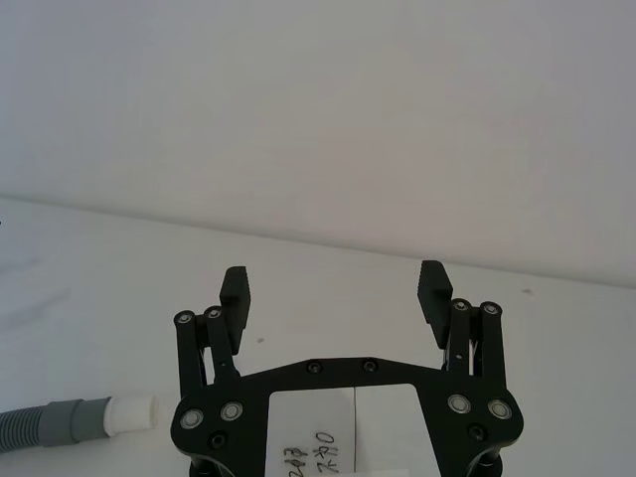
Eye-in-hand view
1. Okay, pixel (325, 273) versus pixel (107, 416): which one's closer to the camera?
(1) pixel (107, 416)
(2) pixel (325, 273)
1
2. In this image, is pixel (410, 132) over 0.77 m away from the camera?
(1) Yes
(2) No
2
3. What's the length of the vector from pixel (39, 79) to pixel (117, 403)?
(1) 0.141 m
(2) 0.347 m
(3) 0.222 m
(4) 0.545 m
2
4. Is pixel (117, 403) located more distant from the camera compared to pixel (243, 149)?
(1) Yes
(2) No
2
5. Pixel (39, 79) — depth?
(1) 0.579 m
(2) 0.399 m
2
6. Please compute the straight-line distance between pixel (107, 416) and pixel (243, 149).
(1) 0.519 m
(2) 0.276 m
2
